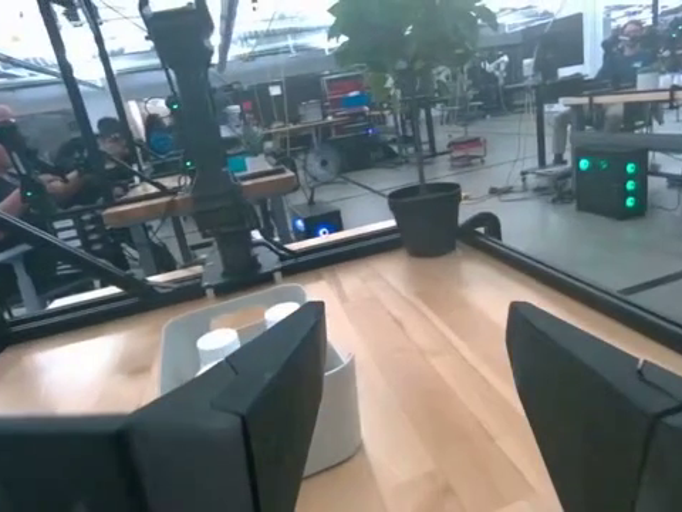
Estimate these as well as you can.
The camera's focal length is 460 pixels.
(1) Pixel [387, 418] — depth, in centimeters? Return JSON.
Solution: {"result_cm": 38.1}
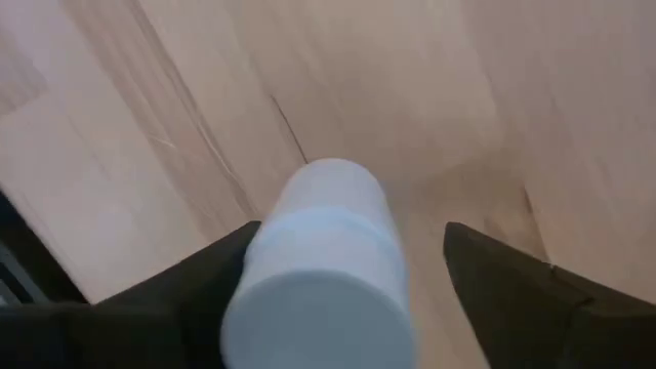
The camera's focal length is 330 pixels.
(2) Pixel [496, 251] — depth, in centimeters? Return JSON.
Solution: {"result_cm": 8.1}
